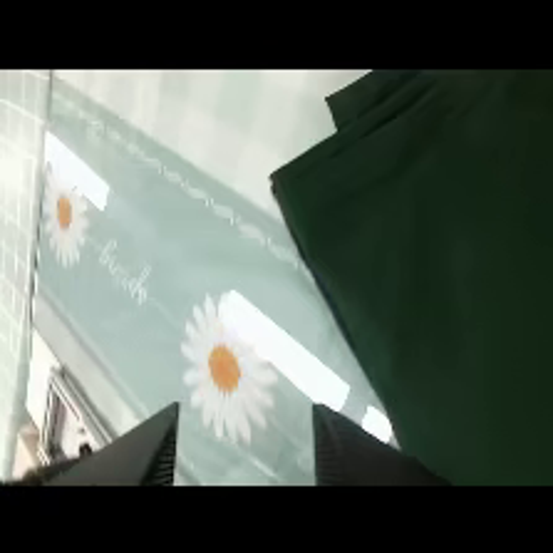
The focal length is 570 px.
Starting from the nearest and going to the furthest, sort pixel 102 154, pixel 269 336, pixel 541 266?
pixel 541 266 → pixel 269 336 → pixel 102 154

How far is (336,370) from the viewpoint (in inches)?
14.43

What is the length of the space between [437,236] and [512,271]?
41 millimetres

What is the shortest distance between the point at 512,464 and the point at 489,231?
114mm

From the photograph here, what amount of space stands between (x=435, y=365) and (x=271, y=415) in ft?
0.506

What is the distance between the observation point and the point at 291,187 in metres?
0.360

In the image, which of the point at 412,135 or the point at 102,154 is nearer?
the point at 412,135

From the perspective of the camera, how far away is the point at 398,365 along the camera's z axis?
1.056 ft

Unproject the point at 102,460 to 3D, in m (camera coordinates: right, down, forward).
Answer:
(-0.044, 0.046, 0.138)

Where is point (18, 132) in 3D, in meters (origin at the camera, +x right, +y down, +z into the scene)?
(-0.340, -0.190, 0.744)

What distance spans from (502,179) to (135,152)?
34.4cm

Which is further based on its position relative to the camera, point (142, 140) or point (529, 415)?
point (142, 140)

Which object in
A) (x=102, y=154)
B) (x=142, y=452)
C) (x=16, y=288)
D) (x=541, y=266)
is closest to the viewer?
(x=142, y=452)

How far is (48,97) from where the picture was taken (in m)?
0.651

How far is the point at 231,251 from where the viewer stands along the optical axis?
43.1 centimetres

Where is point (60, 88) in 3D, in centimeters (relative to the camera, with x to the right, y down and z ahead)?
(-23.4, -20.5, 61.8)

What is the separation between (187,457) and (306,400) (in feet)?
0.606

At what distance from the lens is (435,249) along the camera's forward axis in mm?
302

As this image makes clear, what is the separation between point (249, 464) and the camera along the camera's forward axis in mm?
448

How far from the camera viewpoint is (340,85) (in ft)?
1.106

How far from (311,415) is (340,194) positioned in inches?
6.03

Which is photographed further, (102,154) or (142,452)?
(102,154)

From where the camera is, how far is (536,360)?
0.886ft
